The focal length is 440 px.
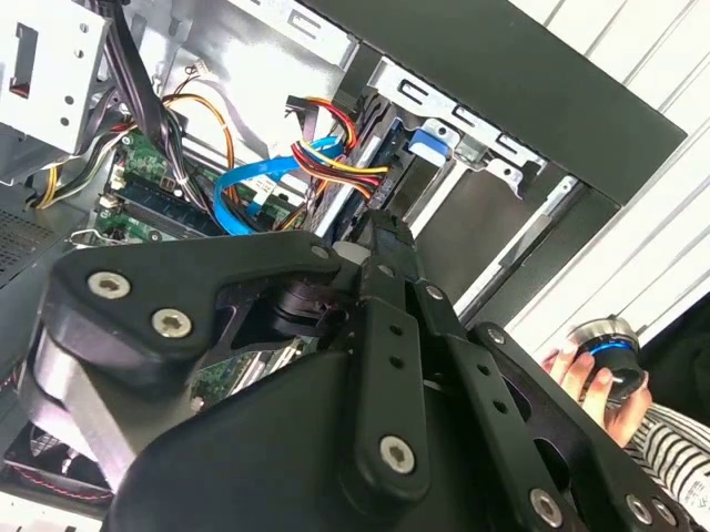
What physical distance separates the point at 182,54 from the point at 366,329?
12.29 inches

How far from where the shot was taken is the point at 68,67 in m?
0.17

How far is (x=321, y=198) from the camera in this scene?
0.938ft

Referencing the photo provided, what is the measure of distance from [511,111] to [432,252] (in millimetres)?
182

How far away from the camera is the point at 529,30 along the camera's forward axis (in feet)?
0.51

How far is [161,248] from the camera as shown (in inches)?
3.28

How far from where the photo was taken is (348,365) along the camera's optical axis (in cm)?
8.4

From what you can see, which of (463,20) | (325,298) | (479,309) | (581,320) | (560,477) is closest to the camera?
(560,477)

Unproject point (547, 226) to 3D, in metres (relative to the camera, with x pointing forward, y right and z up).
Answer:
(0.200, 0.089, 0.017)

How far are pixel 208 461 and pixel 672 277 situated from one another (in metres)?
0.49

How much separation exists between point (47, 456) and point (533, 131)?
41.5 cm

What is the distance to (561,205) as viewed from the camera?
19.5 centimetres

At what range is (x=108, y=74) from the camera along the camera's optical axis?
253 mm

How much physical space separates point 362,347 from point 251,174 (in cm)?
16.7

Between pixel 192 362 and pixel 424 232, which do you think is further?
pixel 424 232

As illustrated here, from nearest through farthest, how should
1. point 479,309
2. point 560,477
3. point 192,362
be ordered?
point 192,362 < point 560,477 < point 479,309

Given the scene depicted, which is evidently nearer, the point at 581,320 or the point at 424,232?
the point at 424,232

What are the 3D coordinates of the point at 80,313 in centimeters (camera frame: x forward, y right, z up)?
(6.3, -4.0, -0.7)

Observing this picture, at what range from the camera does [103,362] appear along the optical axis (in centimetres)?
6.5

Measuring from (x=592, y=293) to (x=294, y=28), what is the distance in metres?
0.39

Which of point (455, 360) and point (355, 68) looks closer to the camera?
point (455, 360)

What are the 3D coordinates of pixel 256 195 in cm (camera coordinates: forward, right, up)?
(31.5, -6.8, 4.9)

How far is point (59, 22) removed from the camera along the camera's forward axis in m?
0.17
